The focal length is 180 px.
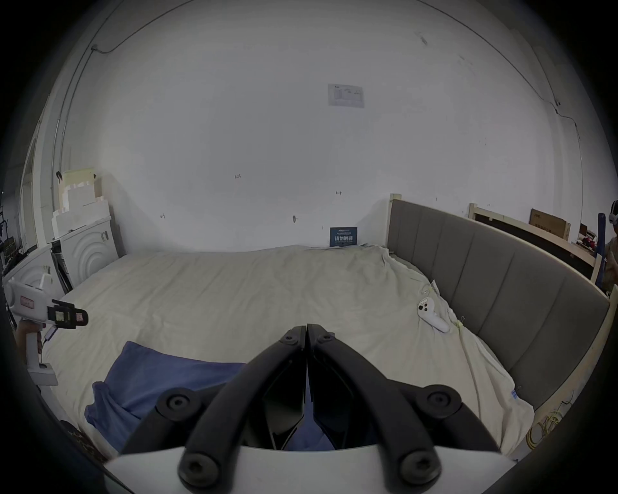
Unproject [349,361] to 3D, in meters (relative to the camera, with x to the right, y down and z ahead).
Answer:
(0.017, 0.048, 0.066)

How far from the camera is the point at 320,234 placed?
1.149 metres

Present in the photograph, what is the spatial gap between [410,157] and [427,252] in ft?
2.399

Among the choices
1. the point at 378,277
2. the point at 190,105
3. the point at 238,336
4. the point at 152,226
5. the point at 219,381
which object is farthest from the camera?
the point at 152,226

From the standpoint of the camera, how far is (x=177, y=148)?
2.924 ft

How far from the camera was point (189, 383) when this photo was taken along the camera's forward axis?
0.280 meters

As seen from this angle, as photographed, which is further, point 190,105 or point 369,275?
point 190,105

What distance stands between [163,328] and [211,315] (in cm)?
18.1

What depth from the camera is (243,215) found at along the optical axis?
108.1cm

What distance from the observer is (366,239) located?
1.169 m

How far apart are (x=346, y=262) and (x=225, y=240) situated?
788 millimetres

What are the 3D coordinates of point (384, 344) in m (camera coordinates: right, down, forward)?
(0.193, 0.250, 0.404)

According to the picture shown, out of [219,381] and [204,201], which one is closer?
[219,381]

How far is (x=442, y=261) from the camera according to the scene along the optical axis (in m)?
0.549

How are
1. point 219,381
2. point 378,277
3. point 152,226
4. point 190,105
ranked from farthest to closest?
1. point 152,226
2. point 190,105
3. point 378,277
4. point 219,381

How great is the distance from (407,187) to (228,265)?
119.2 centimetres

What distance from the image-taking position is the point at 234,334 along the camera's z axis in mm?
456

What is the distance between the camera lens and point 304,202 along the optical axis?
3.534ft

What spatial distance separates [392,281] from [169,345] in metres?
0.799

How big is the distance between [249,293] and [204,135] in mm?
1008

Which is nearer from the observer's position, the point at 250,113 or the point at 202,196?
the point at 250,113

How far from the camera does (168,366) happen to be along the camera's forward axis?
1.014ft

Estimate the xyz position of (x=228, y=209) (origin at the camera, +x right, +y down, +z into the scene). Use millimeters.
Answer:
(-510, -240, 1060)
